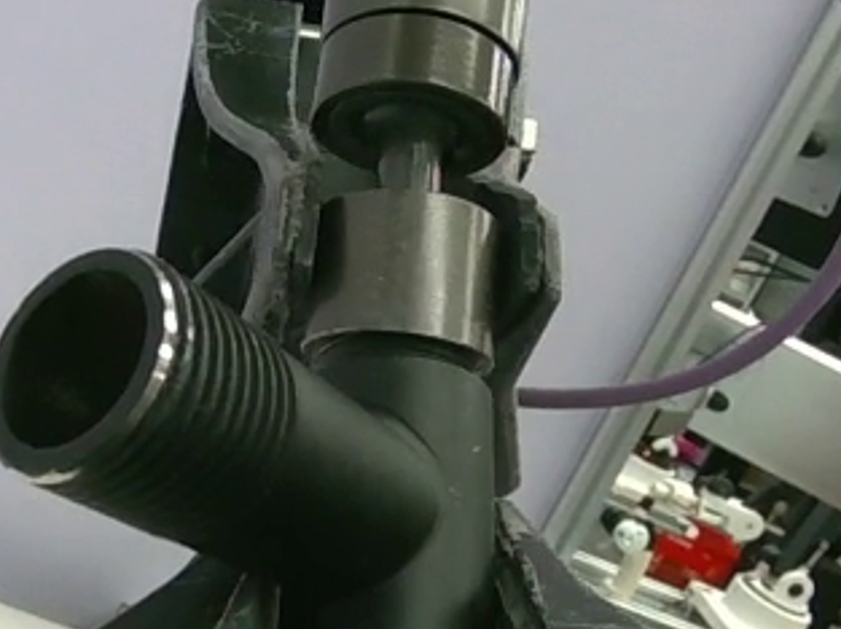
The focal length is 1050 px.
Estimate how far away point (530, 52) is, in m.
0.747
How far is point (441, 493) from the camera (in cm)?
11.6
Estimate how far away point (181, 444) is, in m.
0.085
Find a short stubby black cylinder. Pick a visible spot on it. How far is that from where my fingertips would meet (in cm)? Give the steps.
Where the fingertips would meet: pixel (383, 524), depth: about 14.9 cm
Short stubby black cylinder: pixel (138, 401), depth: about 8.1 cm
Ahead = object depth - fingertip depth = 8.1 - 14.9 = -6.8 cm
Right of the fingertips: about -1.9 cm
Down from the fingertips: about -1.8 cm
Straight-line distance = sqrt(ahead^2 + right^2 + down^2) = sqrt((-6.8)^2 + (-1.9)^2 + (-1.8)^2) = 7.3 cm
